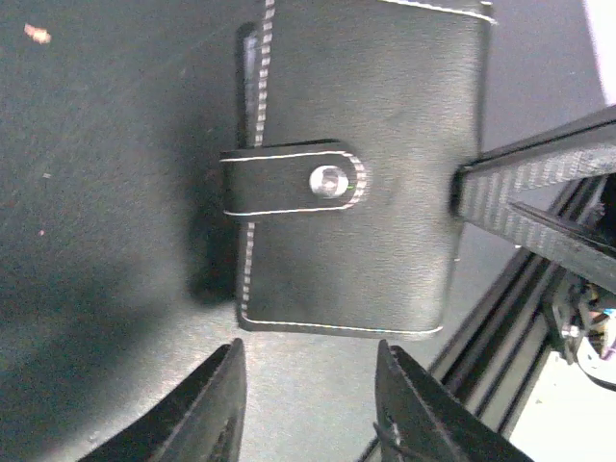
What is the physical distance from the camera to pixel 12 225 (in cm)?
10.1

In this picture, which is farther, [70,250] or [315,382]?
[315,382]

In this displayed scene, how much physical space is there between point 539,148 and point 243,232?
0.305 ft

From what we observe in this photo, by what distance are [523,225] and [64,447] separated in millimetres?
149

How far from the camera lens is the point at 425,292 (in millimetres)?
123

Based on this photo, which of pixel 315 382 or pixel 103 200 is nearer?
pixel 103 200

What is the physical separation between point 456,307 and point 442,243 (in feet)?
0.428

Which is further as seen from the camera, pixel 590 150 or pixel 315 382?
pixel 315 382

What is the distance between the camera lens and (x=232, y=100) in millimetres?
146

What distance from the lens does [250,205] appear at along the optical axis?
0.112 m

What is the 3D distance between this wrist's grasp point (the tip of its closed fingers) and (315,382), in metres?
0.072

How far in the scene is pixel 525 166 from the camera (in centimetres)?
11.0

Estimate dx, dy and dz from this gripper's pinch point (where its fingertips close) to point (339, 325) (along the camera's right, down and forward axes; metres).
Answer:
(0.009, -0.003, 0.026)

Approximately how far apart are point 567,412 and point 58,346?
0.384m

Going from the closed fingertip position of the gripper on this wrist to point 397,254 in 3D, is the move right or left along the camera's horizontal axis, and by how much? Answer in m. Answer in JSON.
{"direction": "right", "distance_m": 0.027}

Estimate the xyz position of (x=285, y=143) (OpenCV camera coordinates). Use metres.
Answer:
(-0.007, -0.026, 0.107)

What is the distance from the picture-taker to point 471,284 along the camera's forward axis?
0.812ft

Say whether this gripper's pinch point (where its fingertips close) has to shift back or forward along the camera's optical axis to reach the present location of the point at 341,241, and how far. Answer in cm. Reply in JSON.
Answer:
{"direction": "forward", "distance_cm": 2.2}

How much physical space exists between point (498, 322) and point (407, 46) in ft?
0.761

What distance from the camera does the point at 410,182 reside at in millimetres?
114

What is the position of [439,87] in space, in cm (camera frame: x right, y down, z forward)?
(3.7, -4.1, 10.5)

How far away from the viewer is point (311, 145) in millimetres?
107

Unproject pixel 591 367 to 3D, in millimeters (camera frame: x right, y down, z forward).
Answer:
(275, 130, 363)

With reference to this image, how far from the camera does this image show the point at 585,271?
0.376ft

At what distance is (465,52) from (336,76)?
1.45 inches
